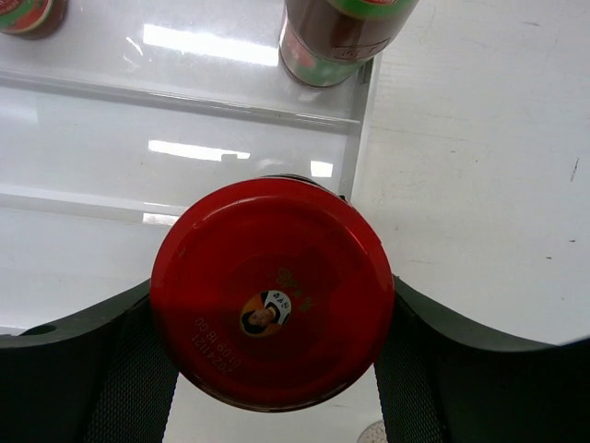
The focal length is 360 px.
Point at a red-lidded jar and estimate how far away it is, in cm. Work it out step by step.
Location: (271, 295)
Edges: (158, 333), (385, 257)
Apparent span = √((385 − 158)² + (333 − 257)²) = 239 px
Real span ≈ 6.4 cm
Distance = focal length × real span / apparent span = 360 × 6.4 / 239 = 9.6 cm
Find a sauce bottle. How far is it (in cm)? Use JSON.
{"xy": [28, 18], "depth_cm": 20.0}
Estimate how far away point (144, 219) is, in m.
0.255
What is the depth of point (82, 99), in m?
0.236
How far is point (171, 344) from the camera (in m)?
0.096
